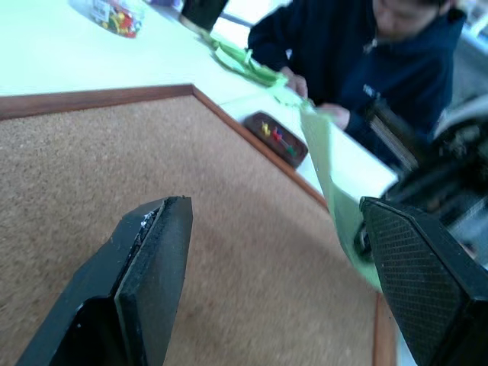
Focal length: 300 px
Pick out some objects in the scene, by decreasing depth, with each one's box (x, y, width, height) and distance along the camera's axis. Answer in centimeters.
1. colorful push pin: [273, 127, 9, 15]; 39.1 cm
2. brown tray: [243, 112, 65, 57]; 38.4 cm
3. colorful push pin: [262, 123, 9, 14]; 38.3 cm
4. clear plastic container: [91, 0, 55, 38]; 36.7 cm
5. colorful push pin: [108, 14, 12, 20]; 36.0 cm
6. cork board: [0, 96, 376, 270]; 19.9 cm

